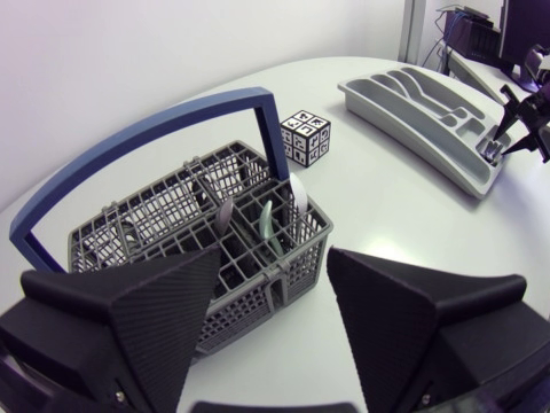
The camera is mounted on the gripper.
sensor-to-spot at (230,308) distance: 191 millimetres.
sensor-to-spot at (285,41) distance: 686 millimetres.
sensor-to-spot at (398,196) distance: 362 millimetres.
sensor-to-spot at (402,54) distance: 727 millimetres.
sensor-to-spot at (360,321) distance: 78 millimetres.
